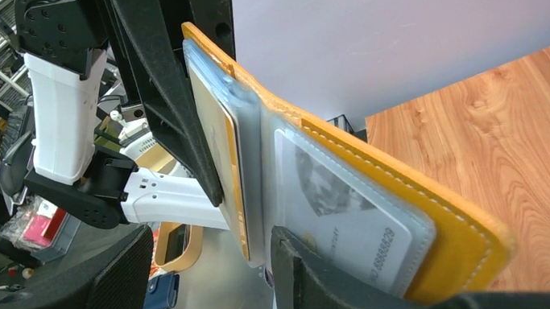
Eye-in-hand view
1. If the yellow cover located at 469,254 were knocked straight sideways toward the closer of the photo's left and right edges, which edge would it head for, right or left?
Right
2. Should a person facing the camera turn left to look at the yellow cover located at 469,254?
Yes
